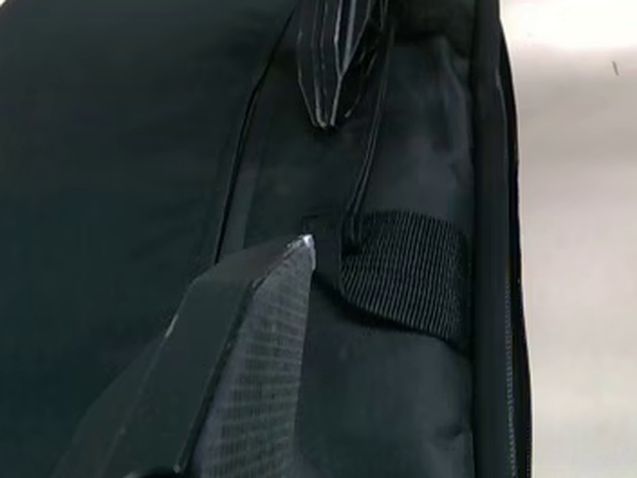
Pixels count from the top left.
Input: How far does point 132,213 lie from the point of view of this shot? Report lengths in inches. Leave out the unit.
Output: 11.3
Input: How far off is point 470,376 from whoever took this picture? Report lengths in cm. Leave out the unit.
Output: 21.3
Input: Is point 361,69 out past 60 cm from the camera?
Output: No
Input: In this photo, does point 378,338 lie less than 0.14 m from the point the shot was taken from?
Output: No
